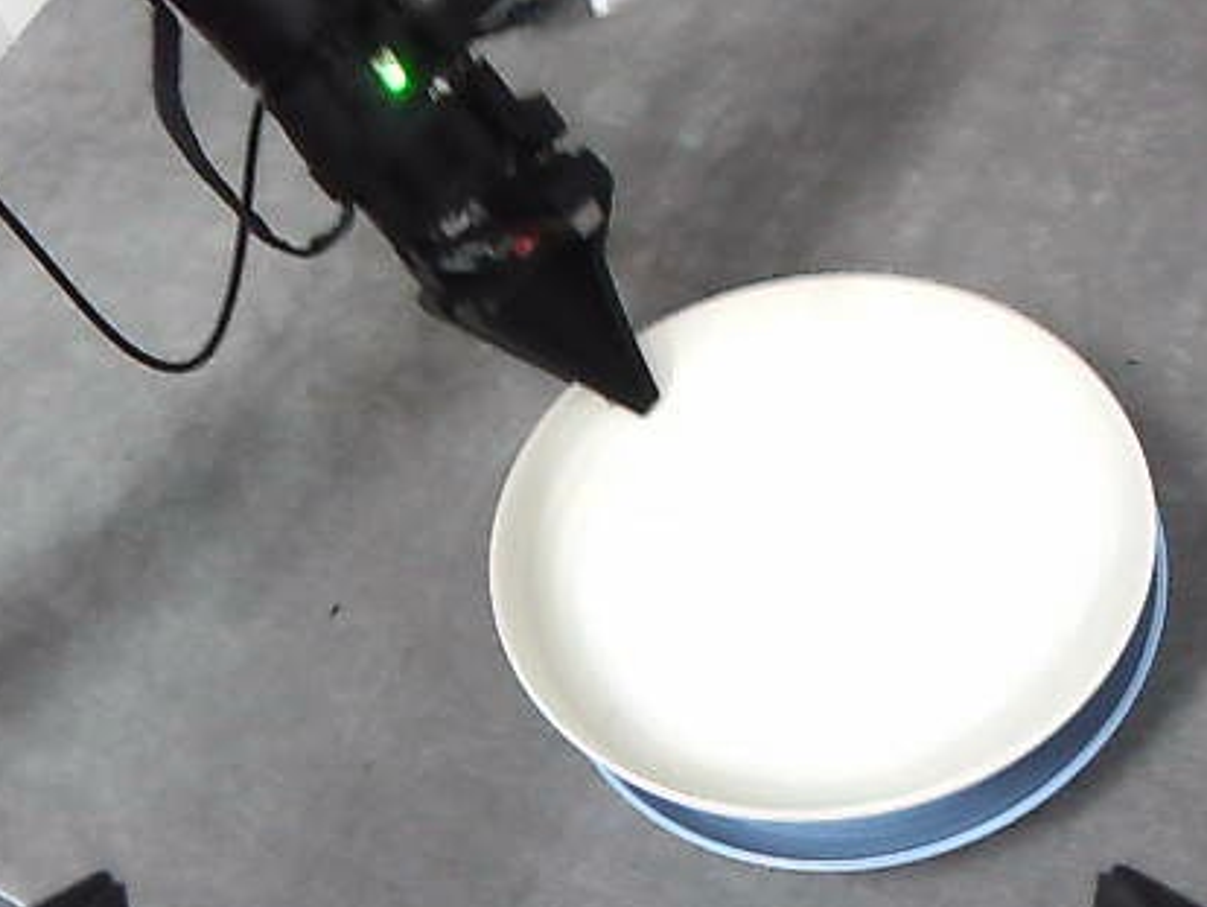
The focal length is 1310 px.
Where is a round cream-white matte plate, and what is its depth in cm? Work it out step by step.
Location: (823, 587)
Edge pixels: (491, 546), (1153, 546)
Size in the image = 1153 − 491 = 662 px
Physical size ≈ 20.7 cm
Depth = focal length × physical size ÷ size in the image = 1310 × 20.7 ÷ 662 = 41.0 cm
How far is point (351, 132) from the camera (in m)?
0.386
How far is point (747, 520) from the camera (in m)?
0.451
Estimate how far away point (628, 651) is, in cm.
44.0
